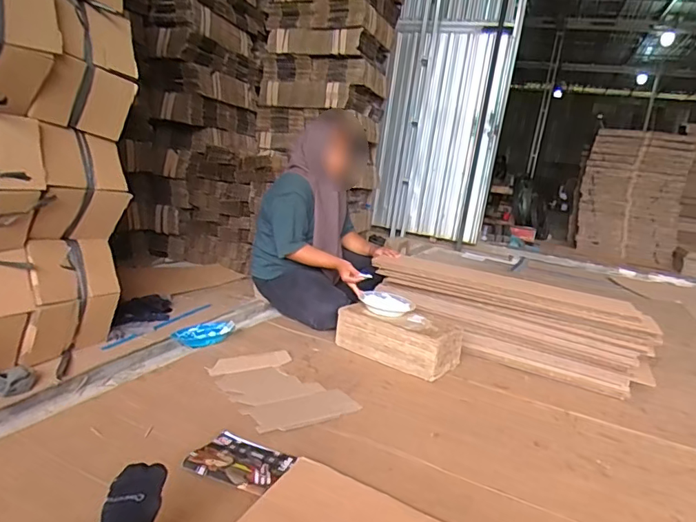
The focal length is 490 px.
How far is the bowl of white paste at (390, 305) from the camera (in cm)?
183.9
